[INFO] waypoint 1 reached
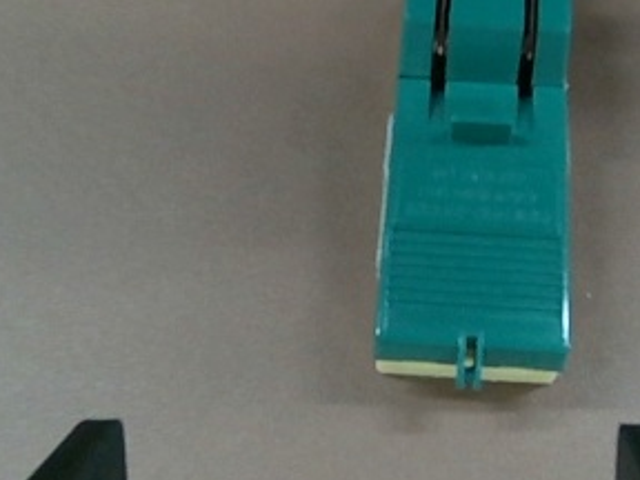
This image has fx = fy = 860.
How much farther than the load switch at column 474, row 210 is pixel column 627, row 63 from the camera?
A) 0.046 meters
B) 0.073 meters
A
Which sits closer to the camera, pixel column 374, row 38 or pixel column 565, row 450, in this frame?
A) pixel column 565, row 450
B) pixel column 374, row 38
A
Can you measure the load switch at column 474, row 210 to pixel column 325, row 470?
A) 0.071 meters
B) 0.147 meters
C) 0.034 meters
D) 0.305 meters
A
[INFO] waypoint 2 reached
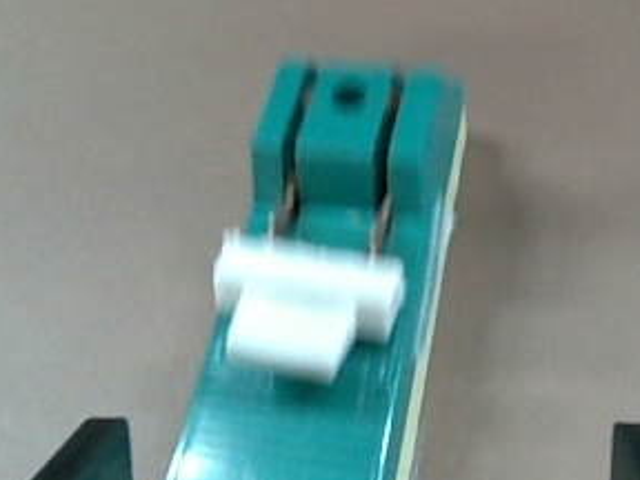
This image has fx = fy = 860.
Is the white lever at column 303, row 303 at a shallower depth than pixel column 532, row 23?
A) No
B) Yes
B
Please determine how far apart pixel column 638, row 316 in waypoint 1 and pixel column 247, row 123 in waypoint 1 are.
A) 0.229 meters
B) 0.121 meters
B
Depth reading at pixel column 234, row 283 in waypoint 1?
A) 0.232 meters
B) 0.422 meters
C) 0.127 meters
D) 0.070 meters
A
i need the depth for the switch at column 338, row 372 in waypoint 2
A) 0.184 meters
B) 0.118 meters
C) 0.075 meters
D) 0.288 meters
A
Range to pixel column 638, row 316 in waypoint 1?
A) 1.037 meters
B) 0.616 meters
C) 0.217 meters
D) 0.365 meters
C
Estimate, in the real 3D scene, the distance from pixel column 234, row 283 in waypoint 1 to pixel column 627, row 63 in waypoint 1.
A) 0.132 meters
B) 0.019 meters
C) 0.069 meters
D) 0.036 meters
A
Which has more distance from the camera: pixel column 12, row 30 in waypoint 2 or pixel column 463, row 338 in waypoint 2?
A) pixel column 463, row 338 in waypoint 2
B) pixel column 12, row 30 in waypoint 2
B
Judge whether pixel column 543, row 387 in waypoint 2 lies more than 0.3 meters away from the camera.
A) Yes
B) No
B
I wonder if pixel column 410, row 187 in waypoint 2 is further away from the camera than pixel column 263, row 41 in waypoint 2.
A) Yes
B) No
B
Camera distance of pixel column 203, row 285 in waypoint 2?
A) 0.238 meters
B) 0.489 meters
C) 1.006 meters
A
